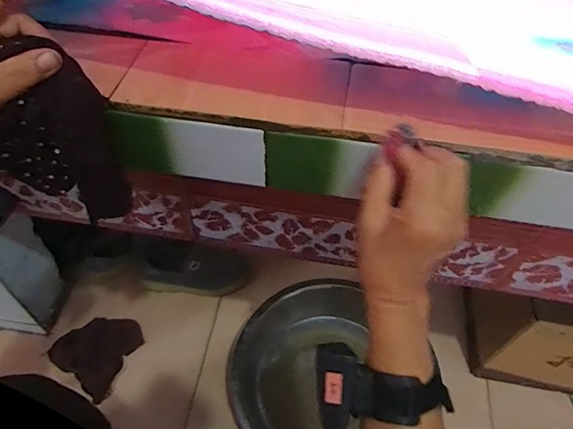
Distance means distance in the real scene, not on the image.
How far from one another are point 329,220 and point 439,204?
0.210 m

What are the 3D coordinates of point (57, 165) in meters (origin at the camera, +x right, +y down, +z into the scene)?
(-0.197, -0.043, 0.368)

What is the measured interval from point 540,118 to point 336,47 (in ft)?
0.639

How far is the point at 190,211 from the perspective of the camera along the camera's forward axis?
532 millimetres

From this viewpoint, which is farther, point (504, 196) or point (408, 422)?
point (504, 196)

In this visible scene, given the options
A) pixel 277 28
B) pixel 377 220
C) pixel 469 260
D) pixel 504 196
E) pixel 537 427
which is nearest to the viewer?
pixel 277 28

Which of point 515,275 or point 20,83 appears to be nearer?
point 20,83

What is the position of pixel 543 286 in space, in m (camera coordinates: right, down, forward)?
(0.315, 0.089, 0.524)

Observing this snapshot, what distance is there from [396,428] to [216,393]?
63.7cm

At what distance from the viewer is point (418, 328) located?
33.8 centimetres

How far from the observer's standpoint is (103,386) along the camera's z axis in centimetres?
88.0

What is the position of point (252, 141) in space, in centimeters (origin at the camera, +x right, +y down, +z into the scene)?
(-3.2, -6.7, 39.1)

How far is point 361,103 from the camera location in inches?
14.54

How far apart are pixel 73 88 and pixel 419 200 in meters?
0.281

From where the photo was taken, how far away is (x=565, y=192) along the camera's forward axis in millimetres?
350

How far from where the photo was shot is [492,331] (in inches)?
32.06

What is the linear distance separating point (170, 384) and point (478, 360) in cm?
63.6

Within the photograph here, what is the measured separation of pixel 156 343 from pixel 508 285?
73.0 cm

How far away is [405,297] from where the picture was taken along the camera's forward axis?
1.092 feet

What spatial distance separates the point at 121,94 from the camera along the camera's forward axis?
36.4 centimetres

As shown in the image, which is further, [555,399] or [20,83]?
[555,399]

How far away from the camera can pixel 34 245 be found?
0.866m

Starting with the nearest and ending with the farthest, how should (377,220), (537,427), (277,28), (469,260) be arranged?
1. (277,28)
2. (377,220)
3. (469,260)
4. (537,427)
